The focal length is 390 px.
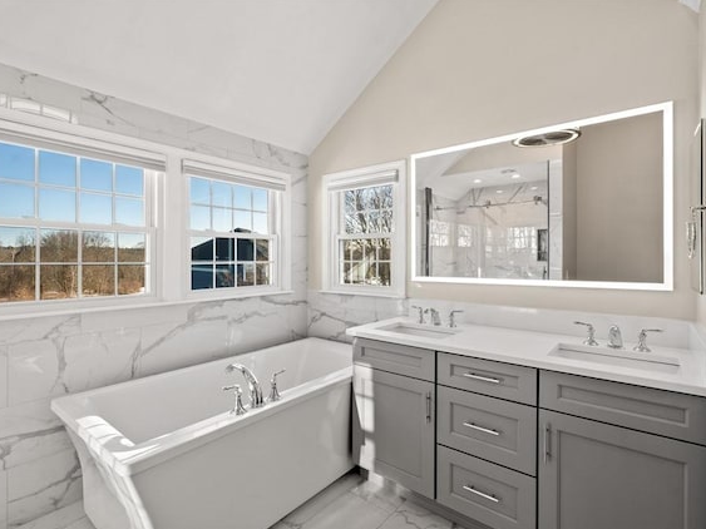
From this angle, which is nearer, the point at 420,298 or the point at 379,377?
the point at 379,377

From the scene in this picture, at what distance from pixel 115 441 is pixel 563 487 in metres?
1.94

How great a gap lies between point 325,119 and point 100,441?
283 cm

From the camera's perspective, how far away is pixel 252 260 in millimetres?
3437

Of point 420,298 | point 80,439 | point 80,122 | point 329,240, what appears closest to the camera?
point 80,439

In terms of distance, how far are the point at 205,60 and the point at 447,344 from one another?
2333 millimetres

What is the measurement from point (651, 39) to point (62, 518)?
13.3 ft

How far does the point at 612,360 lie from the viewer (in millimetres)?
1957

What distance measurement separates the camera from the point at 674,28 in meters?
1.97

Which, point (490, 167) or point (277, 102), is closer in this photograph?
point (490, 167)

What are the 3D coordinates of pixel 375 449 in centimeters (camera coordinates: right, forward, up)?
(14, 236, -112)

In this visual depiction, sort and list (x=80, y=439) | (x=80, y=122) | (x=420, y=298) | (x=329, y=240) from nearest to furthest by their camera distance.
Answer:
(x=80, y=439), (x=80, y=122), (x=420, y=298), (x=329, y=240)

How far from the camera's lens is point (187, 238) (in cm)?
282

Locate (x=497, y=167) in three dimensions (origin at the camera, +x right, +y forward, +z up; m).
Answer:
(0.95, 2.56, 0.64)

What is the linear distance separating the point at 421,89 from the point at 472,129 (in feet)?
1.82

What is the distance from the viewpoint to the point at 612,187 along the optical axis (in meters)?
2.15

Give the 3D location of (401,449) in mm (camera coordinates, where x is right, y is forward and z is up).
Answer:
(281, 2244, -1069)

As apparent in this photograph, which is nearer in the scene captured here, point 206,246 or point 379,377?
point 379,377

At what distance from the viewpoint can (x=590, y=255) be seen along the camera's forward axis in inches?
87.2

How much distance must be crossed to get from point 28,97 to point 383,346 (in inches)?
95.0

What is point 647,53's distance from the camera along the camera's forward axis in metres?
2.04

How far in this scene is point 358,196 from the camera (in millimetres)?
3461

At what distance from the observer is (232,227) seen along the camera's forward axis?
326 centimetres
